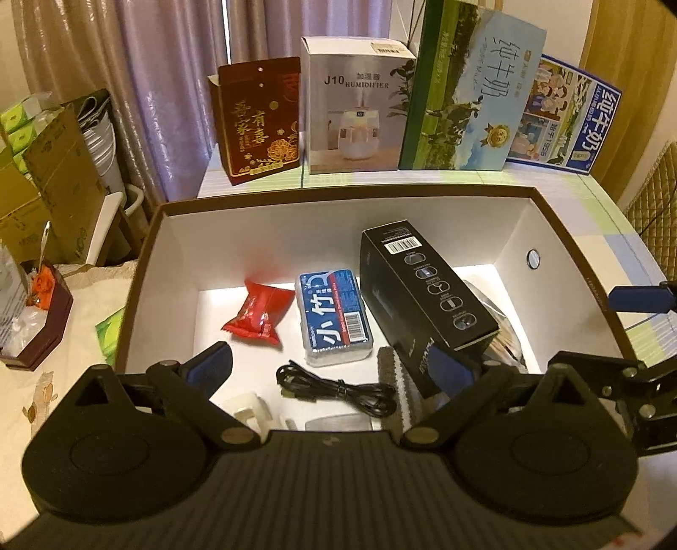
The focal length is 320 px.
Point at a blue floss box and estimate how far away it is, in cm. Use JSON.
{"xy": [337, 315], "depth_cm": 26.5}
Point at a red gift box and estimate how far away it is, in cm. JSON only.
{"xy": [258, 123], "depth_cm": 37.2}
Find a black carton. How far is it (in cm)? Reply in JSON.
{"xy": [423, 288], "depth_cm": 21.4}
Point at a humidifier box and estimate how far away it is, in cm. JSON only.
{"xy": [356, 106], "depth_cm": 36.9}
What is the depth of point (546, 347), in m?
0.252
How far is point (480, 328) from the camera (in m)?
0.187
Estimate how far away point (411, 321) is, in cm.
21.9
